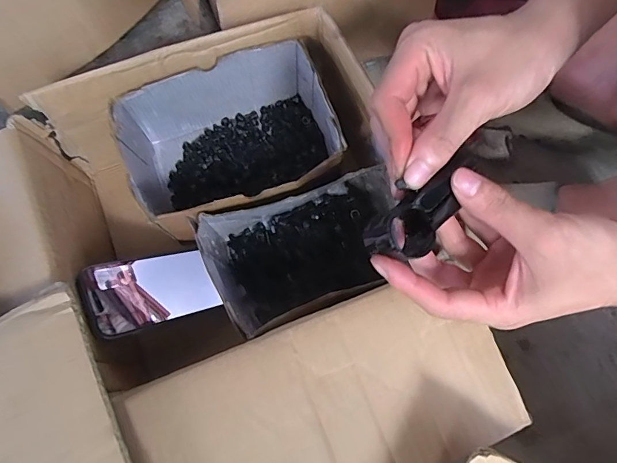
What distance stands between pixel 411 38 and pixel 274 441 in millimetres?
286

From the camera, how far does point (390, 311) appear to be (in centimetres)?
33.3

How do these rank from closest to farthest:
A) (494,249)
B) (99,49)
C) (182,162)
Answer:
(494,249)
(182,162)
(99,49)

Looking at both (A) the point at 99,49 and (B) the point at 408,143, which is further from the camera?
(A) the point at 99,49

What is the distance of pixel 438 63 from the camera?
0.250m

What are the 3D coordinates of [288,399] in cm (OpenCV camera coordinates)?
(-1.5, 12.6, 32.0)

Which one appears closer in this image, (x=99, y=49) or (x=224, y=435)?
(x=224, y=435)

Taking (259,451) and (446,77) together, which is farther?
(259,451)

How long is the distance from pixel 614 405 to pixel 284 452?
373 mm

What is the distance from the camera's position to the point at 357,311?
1.094ft

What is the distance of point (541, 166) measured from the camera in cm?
53.3

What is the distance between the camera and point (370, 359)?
0.327m

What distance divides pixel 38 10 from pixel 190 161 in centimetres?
25.2

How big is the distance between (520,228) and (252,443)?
23.4 cm

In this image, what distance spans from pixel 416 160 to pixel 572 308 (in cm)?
12.5

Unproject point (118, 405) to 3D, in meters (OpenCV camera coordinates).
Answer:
(-0.141, 0.128, 0.316)

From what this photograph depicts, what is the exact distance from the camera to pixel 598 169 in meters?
0.528

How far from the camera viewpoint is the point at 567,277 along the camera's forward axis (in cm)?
23.8

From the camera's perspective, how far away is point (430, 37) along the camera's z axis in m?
0.246

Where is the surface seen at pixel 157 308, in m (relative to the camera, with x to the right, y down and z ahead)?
(-0.142, 0.072, 0.402)

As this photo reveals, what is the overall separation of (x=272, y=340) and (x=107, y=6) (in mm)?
503

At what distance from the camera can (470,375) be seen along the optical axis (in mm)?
328

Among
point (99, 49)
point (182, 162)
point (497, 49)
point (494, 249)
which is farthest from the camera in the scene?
point (99, 49)
